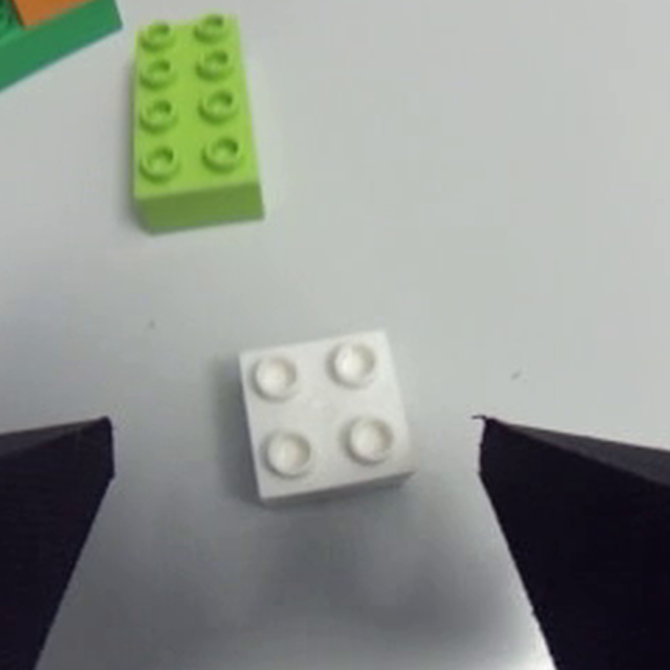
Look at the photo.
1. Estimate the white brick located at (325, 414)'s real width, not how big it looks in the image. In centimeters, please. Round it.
Something like 3 cm.
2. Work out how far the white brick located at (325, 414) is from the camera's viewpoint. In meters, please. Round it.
I'd say 0.13 m.
